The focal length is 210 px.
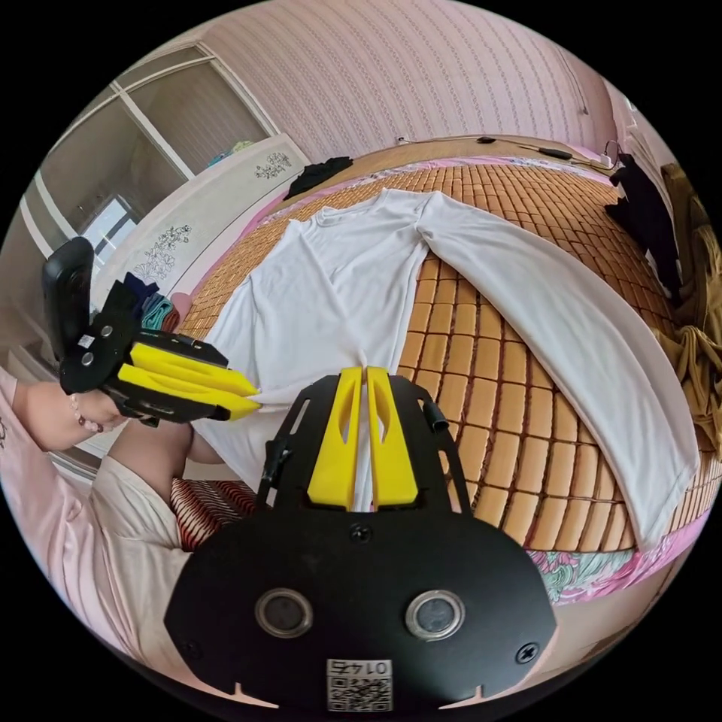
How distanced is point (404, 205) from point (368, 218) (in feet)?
0.282

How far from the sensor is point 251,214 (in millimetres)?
1117

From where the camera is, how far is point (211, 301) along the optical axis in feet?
1.969

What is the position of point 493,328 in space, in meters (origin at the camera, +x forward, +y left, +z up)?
(0.183, -0.131, 0.040)

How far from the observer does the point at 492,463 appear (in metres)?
0.134

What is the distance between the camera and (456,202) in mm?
315

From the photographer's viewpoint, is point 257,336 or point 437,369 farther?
point 257,336

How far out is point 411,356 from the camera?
0.686 feet

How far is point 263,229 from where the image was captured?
86.0 cm

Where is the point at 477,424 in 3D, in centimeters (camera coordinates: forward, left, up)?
(15.3, -9.4, -4.5)

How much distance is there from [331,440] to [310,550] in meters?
0.040

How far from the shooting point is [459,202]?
31.0 centimetres

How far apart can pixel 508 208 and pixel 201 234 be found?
1.466 meters

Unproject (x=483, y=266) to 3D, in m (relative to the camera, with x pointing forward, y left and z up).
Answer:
(0.213, -0.146, 0.122)

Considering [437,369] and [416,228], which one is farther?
[416,228]

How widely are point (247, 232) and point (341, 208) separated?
0.934m

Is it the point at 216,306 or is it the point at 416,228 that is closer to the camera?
the point at 416,228

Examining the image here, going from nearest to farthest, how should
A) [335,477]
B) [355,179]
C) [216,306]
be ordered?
[335,477], [216,306], [355,179]

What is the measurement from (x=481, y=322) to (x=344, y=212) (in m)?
0.506

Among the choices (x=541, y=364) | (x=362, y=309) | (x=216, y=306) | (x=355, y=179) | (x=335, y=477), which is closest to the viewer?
(x=335, y=477)

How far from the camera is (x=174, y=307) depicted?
2.150 feet

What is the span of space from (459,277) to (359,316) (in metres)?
0.136

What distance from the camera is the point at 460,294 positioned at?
217 mm
